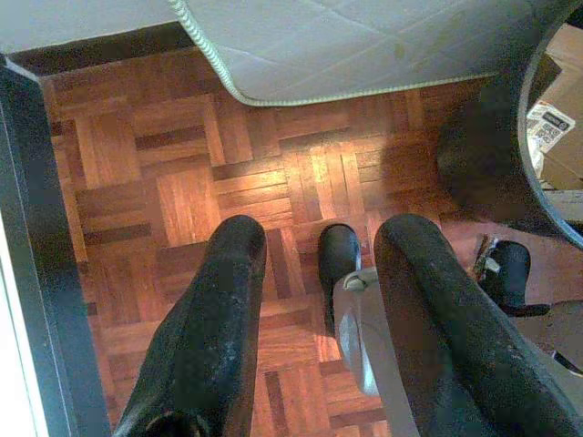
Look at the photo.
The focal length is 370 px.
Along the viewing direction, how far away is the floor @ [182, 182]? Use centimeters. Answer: The distance between the lens and the floor @ [182, 182] is 64 centimeters.
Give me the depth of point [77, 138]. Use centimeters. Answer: Looking through the camera, point [77, 138] is about 63 centimeters away.
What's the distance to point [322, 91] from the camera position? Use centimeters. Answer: Point [322, 91] is at a depth of 57 centimeters.
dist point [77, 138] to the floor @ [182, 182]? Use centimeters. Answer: Between point [77, 138] and the floor @ [182, 182], the distance is 20 centimeters.
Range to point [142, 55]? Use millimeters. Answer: Looking through the camera, point [142, 55] is about 615 millimeters away.
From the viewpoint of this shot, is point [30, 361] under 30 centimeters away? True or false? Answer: False
